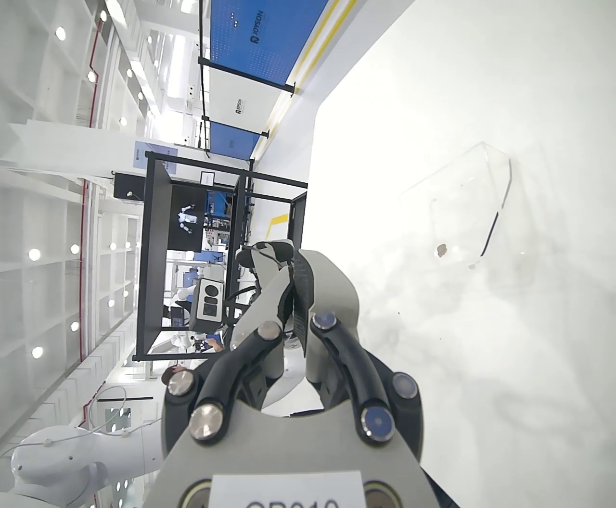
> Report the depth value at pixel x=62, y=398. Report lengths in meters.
3.00 meters
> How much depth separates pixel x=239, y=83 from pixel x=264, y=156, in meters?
1.38 meters
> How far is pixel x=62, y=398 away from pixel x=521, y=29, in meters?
5.07 meters
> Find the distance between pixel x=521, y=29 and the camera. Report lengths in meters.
0.17 meters
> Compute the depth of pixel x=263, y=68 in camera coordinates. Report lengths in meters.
2.77 meters
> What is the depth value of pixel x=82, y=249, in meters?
3.78 meters
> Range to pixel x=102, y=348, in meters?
4.11 meters
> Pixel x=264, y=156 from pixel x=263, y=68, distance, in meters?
1.82 meters
